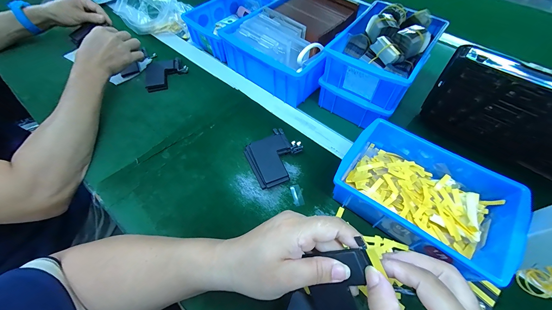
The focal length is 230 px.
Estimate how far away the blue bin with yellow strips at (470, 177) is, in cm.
31.8
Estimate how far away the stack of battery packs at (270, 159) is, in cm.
37.6
